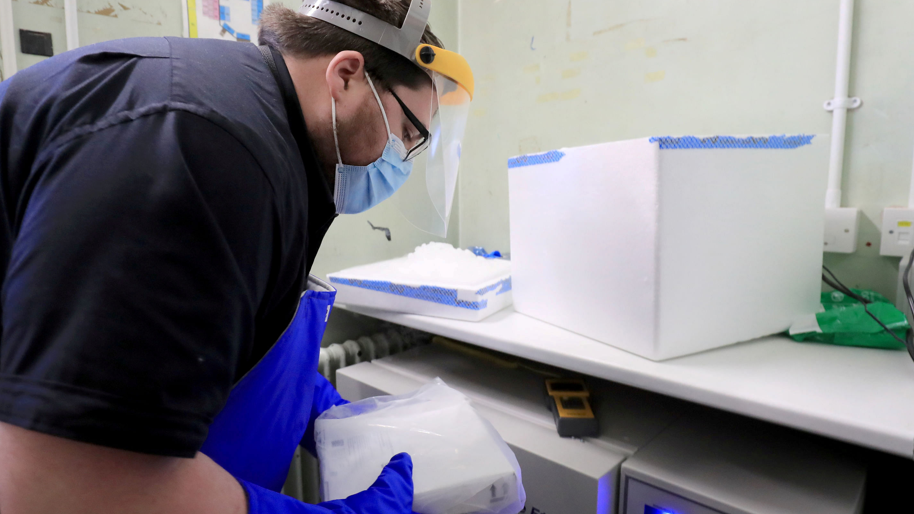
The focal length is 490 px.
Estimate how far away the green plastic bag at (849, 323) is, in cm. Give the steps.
Edge pixels: (791, 325), (906, 334)
True span ≈ 20.3 cm
Span in pixels = sqrt((906 - 791)^2 + (334 - 325)^2) = 115 px
Distance from the camera = focal length * true span / span in pixels = 490 * 20.3 / 115 = 86.5 cm
